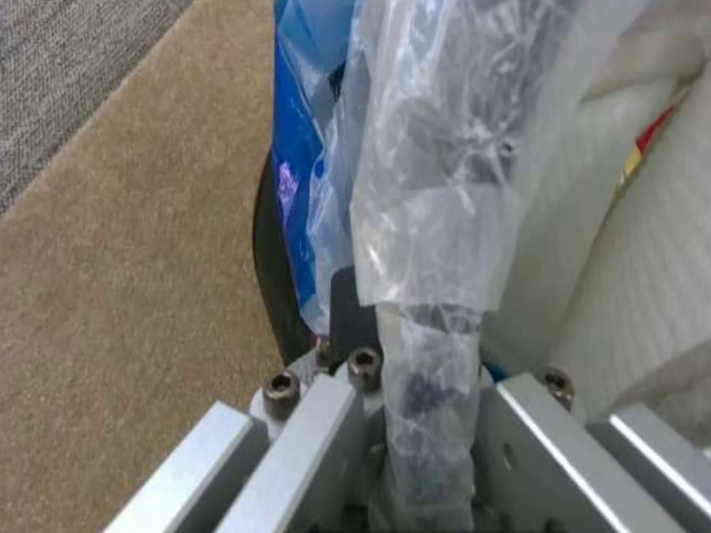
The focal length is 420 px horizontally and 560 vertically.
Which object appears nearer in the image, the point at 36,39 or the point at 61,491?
the point at 61,491

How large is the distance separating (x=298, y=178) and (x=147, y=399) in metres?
0.237

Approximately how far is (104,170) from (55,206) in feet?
0.154

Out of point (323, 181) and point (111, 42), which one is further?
point (111, 42)

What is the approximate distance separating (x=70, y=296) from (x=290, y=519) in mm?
351

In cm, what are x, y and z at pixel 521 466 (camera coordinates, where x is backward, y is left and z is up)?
(-8.5, -3.3, -3.0)

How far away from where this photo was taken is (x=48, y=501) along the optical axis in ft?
0.932

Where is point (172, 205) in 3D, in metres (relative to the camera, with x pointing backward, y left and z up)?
(-0.382, 0.171, 0.043)

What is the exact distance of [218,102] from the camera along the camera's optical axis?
434 mm

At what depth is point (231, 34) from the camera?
0.472 metres

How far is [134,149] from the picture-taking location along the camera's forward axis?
1.291 ft

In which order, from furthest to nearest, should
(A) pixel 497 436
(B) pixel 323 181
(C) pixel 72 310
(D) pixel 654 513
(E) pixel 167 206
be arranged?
(E) pixel 167 206
(C) pixel 72 310
(B) pixel 323 181
(A) pixel 497 436
(D) pixel 654 513

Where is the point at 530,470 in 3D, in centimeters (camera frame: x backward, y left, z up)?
(-8.2, -3.4, -3.0)

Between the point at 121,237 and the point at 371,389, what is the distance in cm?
33.5

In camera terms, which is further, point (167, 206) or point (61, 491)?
point (167, 206)

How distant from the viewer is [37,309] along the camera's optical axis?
32.5 cm

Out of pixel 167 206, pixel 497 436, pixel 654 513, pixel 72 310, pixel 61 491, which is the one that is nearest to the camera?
pixel 654 513

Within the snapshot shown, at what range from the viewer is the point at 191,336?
1.134ft

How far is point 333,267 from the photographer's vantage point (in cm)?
14.8

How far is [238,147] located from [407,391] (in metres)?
0.369

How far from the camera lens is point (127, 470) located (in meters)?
0.302

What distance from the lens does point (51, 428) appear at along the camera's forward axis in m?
0.299

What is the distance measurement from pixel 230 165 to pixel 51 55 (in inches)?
8.17
